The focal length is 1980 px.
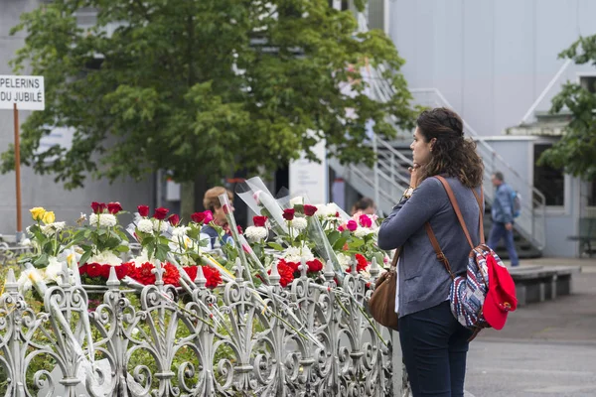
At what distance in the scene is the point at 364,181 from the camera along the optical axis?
49.9 meters

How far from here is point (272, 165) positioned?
121 feet

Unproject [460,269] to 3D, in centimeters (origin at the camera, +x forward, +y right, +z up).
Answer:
(784, 64, -28)

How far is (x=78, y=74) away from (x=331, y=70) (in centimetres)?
656

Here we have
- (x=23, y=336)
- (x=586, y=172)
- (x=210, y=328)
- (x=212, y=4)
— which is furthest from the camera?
(x=212, y=4)

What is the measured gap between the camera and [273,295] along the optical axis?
9.12 m

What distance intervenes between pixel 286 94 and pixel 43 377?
2776 centimetres

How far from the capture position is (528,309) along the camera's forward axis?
85.9ft

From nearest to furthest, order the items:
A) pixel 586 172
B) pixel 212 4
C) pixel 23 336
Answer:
pixel 23 336
pixel 586 172
pixel 212 4

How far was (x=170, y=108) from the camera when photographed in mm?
35341

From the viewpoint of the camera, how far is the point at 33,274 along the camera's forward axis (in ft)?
26.0

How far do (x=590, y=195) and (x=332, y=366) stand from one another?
42022 millimetres

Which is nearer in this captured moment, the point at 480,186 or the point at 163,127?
the point at 480,186

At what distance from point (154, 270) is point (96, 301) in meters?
0.73

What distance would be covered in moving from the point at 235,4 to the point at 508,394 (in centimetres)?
2156

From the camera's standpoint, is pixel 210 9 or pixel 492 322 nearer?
pixel 492 322

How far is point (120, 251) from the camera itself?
9404mm

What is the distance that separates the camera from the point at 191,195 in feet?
128

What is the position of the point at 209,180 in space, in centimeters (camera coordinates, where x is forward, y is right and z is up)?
(3666, -165, 34)

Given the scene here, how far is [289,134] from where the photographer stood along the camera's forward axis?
34778 mm

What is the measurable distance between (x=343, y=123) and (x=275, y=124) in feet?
15.9

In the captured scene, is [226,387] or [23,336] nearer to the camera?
[23,336]

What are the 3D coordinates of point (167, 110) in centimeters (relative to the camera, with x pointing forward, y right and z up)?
(3519, -232, 156)
